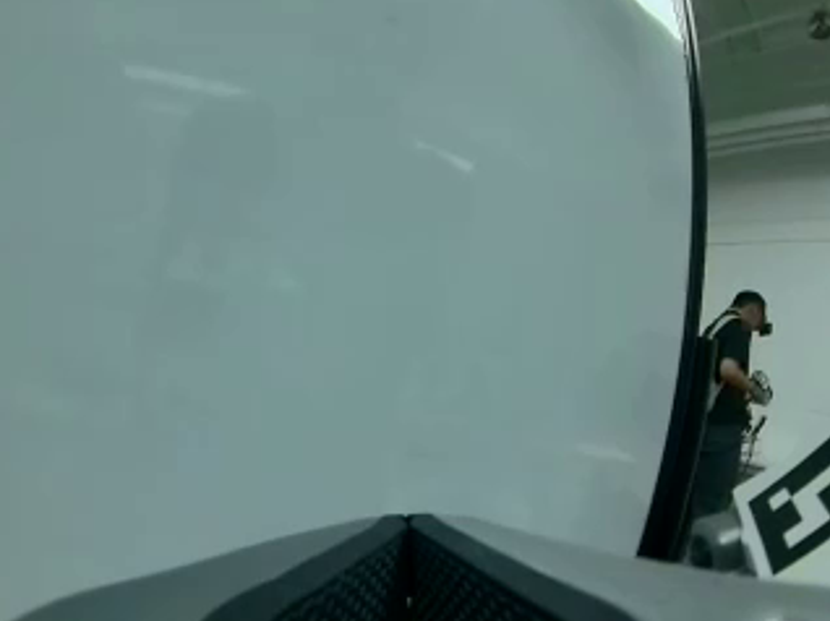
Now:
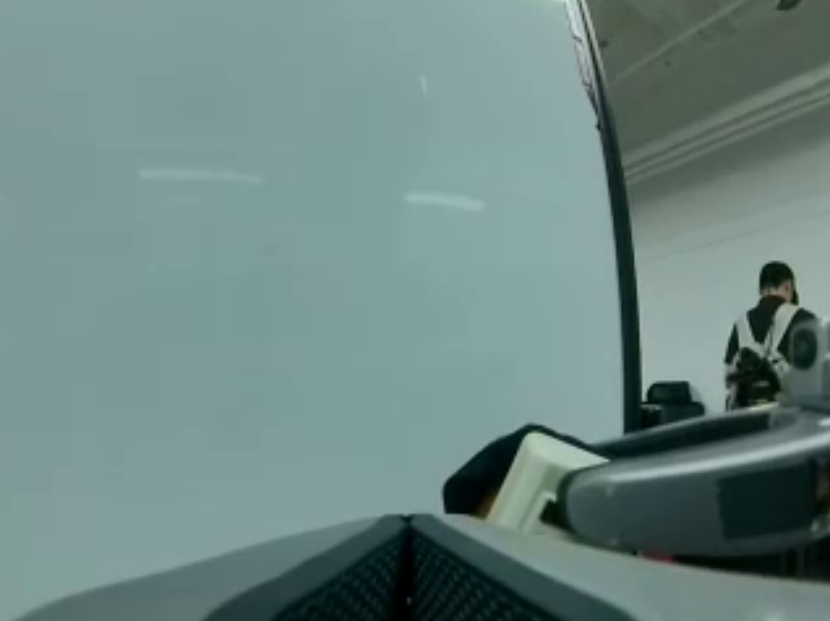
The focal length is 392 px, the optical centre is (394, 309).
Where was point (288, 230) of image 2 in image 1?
out of view
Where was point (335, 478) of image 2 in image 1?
[421, 322]
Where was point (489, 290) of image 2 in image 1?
[600, 151]
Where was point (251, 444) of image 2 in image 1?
[322, 248]
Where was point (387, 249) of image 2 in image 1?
[513, 63]
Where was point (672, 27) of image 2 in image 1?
[701, 27]
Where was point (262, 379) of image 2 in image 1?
[352, 160]
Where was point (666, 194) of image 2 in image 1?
hidden
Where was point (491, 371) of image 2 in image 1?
[594, 240]
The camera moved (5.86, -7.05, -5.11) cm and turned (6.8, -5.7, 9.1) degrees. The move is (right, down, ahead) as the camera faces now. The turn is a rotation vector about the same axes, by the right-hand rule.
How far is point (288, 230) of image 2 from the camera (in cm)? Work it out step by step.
Same point in image 1: out of view, so can't triangulate
Depth by eye ≈ 20.4 cm
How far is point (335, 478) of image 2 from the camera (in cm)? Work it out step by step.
Same point in image 1: (421, 322)
Lens distortion: too large to triangulate
Depth by eye ≈ 19.9 cm
